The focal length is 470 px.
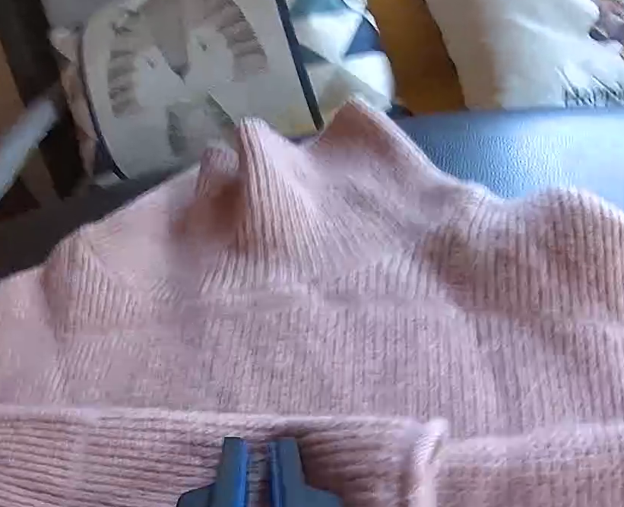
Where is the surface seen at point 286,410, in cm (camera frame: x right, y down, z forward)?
(-0.7, 4.4, 12.6)

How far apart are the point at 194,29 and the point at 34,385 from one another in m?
0.574

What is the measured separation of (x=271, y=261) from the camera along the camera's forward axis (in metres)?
0.172

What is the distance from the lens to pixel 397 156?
20.3 centimetres

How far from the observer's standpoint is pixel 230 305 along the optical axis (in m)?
0.162

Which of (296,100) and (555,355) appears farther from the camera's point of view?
(296,100)

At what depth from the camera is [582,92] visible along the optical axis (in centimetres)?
49.7

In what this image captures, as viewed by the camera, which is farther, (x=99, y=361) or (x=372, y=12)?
(x=372, y=12)

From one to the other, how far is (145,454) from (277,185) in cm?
11.7

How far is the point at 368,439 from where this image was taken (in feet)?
0.351

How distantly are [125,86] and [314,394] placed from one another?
0.638 metres

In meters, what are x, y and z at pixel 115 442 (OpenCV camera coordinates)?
(-0.056, 0.053, 0.118)

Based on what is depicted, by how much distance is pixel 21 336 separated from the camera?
0.181 m

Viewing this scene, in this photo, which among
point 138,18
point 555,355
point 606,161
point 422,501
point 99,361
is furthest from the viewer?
point 138,18

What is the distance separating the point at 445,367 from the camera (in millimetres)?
129

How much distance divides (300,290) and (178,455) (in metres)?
0.069

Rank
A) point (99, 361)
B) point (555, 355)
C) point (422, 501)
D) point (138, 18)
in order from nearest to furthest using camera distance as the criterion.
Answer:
1. point (422, 501)
2. point (555, 355)
3. point (99, 361)
4. point (138, 18)

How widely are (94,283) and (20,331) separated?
45mm

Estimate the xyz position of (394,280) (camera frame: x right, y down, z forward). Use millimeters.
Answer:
(28, 8, 156)

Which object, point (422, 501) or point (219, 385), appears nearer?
point (422, 501)

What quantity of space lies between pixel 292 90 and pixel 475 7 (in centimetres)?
27.0

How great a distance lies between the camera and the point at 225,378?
140mm

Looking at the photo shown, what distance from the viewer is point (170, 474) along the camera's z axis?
109 millimetres
